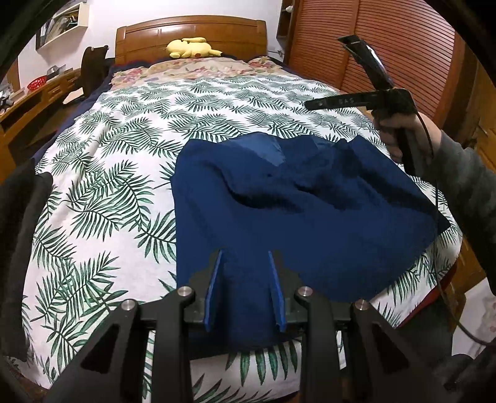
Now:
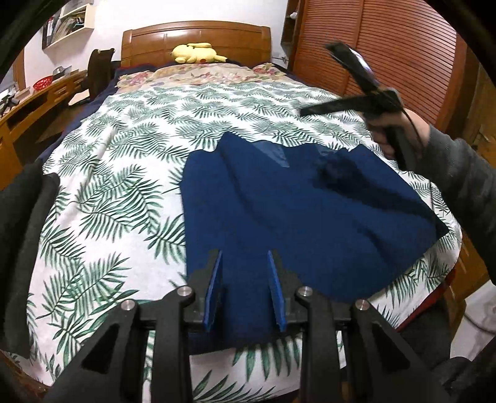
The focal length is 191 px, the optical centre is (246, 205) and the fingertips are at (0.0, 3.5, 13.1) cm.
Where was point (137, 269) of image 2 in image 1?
[126, 269]
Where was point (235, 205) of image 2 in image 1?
[226, 199]
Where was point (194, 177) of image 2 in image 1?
[186, 171]
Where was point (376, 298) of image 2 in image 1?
[377, 297]
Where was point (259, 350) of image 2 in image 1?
[253, 354]
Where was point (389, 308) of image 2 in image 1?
[391, 306]
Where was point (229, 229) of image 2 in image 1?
[219, 225]
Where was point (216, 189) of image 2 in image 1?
[206, 183]
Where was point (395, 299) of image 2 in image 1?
[396, 296]
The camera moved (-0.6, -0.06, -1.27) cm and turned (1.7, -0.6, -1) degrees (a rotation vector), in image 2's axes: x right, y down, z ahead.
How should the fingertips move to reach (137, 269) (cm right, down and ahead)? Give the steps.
Same point in image 1: (126, 269)
Lens distortion: too large to triangulate
Estimated depth ≈ 17.7 cm
Right of the camera ≈ -12.1 cm
Down from the camera ≈ 7.1 cm
From the fingertips = (right, down, depth) - fingertips = (-12.1, 7.1, 17.7) - (0.0, 3.5, 13.1) = (-12.1, 3.6, 4.6) cm
Between the fingers? no
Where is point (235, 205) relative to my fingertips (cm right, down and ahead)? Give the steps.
Same point in image 1: (226, 199)
Lens distortion: small
Without the rotation = (226, 199) rotated by (-1.7, 0.6, 1) degrees = (228, 204)
Disparity in x = 228 - 235 = -7 px, too small to triangulate
Estimated depth ≈ 20.6 cm
Right of the camera = (x - centre x) · depth / focal length = (235 - 246) · 20.6 / 191 = -1.2 cm
Down from the camera = (y - centre y) · depth / focal length = (205 - 205) · 20.6 / 191 = 0.0 cm
From the fingertips = (right, down, depth) - fingertips = (-1.2, 0.0, 20.6) - (0.0, 3.5, 13.1) = (-1.2, -3.5, 7.5) cm
Between the fingers? no
